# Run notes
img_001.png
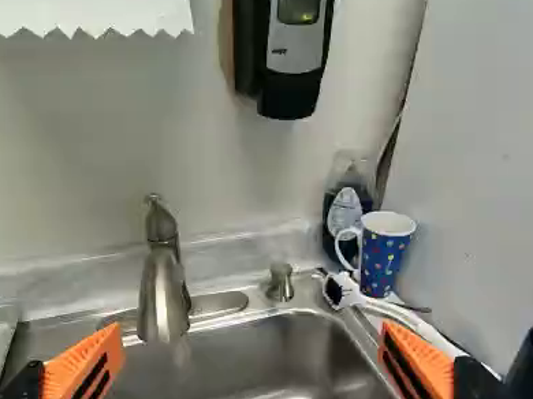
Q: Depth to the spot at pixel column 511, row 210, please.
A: 16.4 in
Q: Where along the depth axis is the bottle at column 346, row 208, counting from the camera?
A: 24.0 in
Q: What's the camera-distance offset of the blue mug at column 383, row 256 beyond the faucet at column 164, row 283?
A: 9.2 in
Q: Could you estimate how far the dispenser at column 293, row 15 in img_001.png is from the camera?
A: 17.6 in
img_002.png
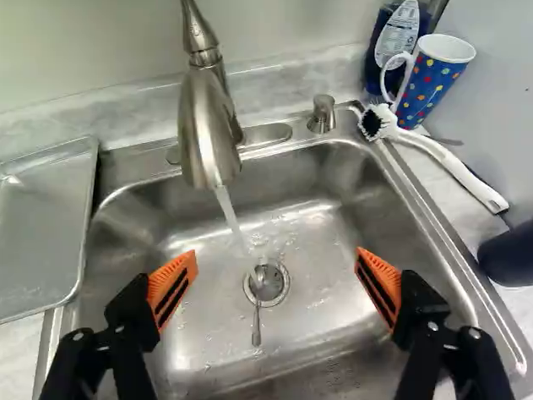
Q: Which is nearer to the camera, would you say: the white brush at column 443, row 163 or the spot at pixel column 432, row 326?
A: the spot at pixel column 432, row 326
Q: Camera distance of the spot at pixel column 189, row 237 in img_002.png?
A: 20.8 in
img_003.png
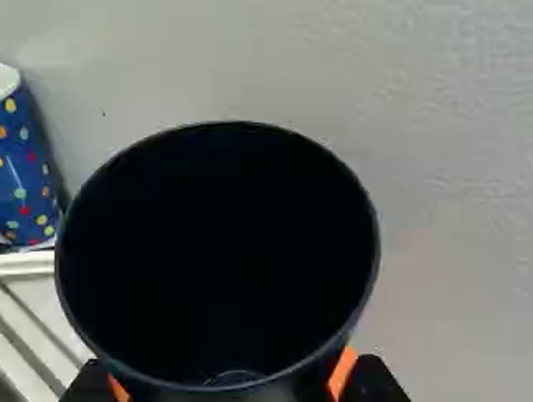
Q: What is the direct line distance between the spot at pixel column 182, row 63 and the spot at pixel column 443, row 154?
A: 5.0 in
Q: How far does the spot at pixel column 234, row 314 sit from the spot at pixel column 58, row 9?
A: 8.3 in
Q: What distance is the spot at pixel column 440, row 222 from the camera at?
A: 6.0 in
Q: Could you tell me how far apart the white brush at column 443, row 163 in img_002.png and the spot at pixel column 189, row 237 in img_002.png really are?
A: 22.6 in
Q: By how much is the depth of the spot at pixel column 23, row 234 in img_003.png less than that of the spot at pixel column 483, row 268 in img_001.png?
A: 4.0 in
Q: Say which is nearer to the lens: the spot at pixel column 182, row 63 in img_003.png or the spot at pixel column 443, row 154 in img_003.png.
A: the spot at pixel column 443, row 154 in img_003.png
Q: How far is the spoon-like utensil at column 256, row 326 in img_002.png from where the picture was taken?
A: 17.4 in
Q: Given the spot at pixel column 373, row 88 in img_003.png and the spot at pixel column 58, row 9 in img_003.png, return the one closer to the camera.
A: the spot at pixel column 373, row 88 in img_003.png
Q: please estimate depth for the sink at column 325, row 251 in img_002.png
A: 20.1 in
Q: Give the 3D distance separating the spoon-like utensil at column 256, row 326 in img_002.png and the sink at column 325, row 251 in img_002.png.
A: 9.5 in
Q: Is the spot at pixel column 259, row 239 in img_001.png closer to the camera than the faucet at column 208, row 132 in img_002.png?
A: no
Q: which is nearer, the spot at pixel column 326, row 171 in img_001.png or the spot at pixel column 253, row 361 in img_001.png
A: the spot at pixel column 253, row 361 in img_001.png
